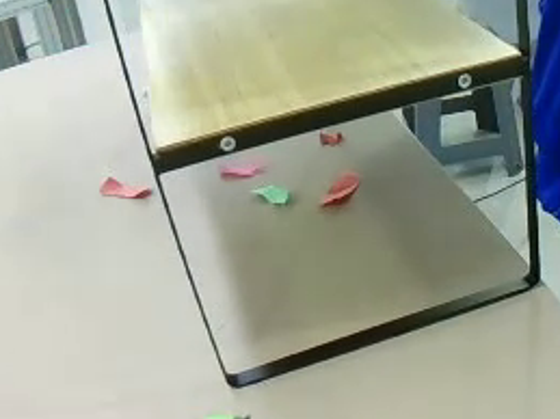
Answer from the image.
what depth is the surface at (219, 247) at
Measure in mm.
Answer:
594 millimeters.
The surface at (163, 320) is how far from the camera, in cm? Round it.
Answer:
53 centimeters.
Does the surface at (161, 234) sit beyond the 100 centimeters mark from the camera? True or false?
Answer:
False.
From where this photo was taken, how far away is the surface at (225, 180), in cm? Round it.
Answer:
68 centimeters.
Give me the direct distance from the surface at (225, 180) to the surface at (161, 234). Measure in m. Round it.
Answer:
0.09 meters.
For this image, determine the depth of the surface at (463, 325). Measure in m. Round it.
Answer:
0.46 meters.
